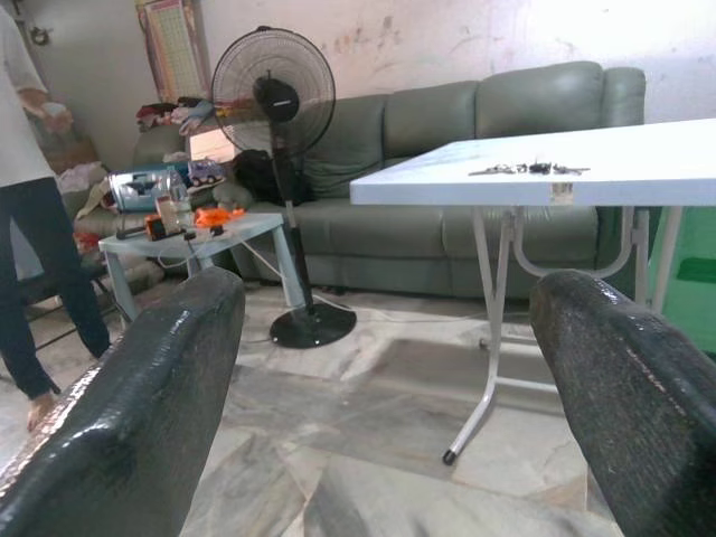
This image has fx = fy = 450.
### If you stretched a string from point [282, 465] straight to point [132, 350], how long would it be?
approx 1.250 m

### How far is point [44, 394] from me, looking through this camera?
Roughly 1.531 m from the viewpoint.

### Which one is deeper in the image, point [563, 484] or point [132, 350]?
Point [563, 484] is the more distant one.

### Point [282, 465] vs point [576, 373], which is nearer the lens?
Closer: point [576, 373]

